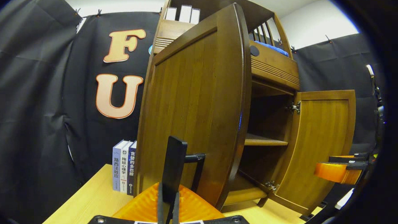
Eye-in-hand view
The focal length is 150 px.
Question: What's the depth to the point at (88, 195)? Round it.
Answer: Approximately 10 cm.

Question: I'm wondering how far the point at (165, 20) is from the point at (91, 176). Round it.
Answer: Approximately 37 cm.

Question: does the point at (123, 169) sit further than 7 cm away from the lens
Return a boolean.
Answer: True

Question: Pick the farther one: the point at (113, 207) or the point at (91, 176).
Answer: The point at (91, 176).

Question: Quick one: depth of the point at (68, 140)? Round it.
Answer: Approximately 20 cm.

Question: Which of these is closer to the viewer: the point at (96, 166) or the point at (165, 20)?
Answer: The point at (165, 20).

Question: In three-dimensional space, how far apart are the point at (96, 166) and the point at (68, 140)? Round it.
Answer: Approximately 9 cm.

